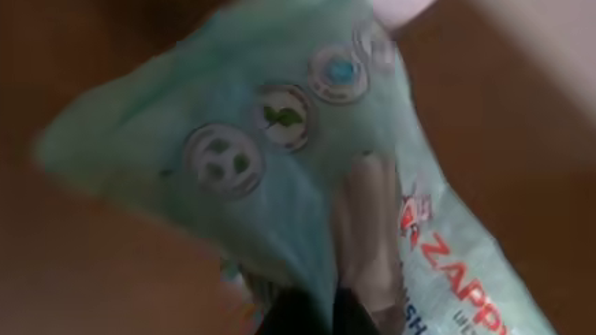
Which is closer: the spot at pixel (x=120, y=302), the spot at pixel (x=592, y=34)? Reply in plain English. In the depth comparison of the spot at pixel (x=120, y=302) and the spot at pixel (x=592, y=34), the closer one is the spot at pixel (x=120, y=302).
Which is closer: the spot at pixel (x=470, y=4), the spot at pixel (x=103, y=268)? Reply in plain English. In the depth comparison of the spot at pixel (x=470, y=4) and the spot at pixel (x=103, y=268), the closer one is the spot at pixel (x=103, y=268).
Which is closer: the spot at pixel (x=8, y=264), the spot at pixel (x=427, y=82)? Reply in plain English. In the depth comparison of the spot at pixel (x=8, y=264) and the spot at pixel (x=427, y=82), the closer one is the spot at pixel (x=8, y=264).
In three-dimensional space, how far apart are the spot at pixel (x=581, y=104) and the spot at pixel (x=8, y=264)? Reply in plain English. The estimated distance from the spot at pixel (x=8, y=264) to the spot at pixel (x=581, y=104) is 80 centimetres.
